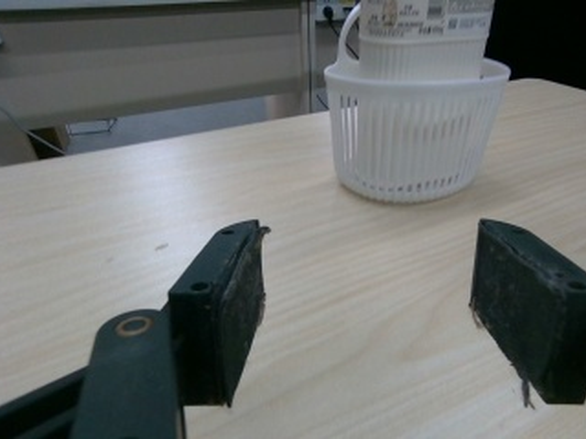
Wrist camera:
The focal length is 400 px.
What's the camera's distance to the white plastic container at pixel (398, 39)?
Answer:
26.4 centimetres
